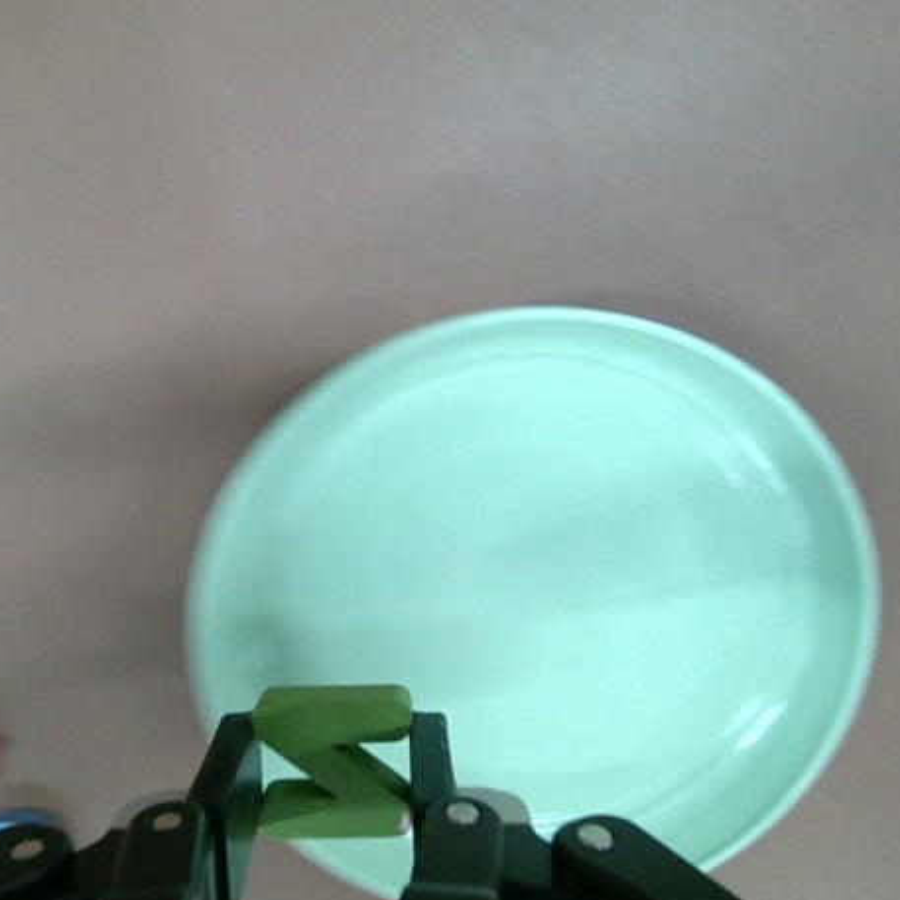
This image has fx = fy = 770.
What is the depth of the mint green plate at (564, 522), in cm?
22.3
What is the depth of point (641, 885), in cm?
9.8
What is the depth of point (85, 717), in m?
0.265
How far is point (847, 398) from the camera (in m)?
0.229
